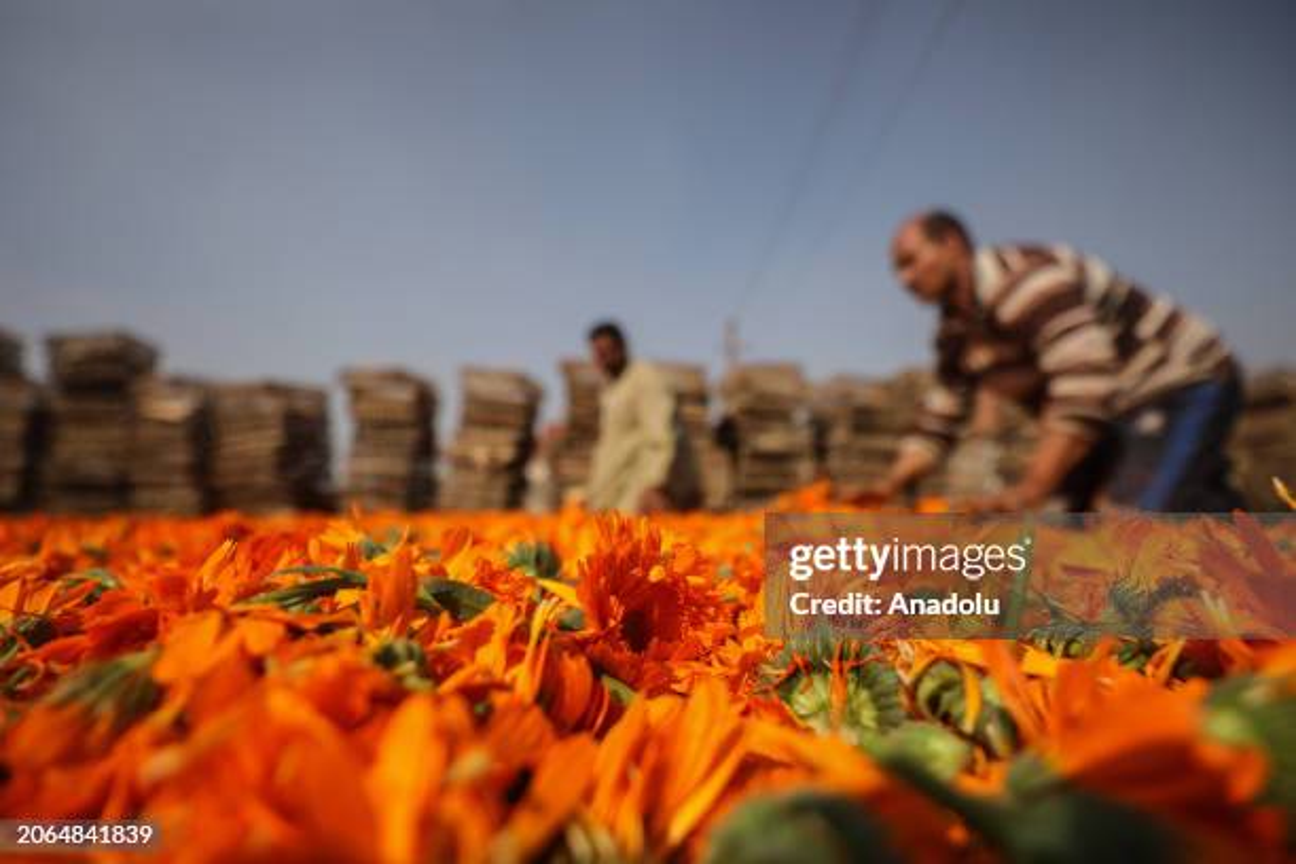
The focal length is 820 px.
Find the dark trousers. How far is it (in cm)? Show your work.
Pixel: (1165, 454)
Opposite edges: (1068, 505), (1239, 411)
Size in pixels = sqrt((1239 - 1068)**2 + (505 - 411)**2) = 195 px
Actual size ~ 47.6 cm
Depth = focal length * actual size / size in pixels = 820 * 47.6 / 195 = 200.2 cm
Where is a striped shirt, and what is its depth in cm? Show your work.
Pixel: (1059, 344)
Opposite edges: (937, 356), (1212, 331)
Size in pixels = sqrt((1212 - 937)**2 + (356 - 331)**2) = 276 px
Actual size ~ 67.9 cm
Depth = focal length * actual size / size in pixels = 820 * 67.9 / 276 = 201.7 cm
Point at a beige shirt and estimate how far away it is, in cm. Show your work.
Pixel: (632, 439)
Opposite edges: (617, 509), (651, 365)
Size in pixels = sqrt((651 - 617)**2 + (509 - 365)**2) = 148 px
Actual size ~ 54.1 cm
Depth = focal length * actual size / size in pixels = 820 * 54.1 / 148 = 299.7 cm
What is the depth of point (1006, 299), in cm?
200.4
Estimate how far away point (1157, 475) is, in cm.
198.3
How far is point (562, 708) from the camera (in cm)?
65.3
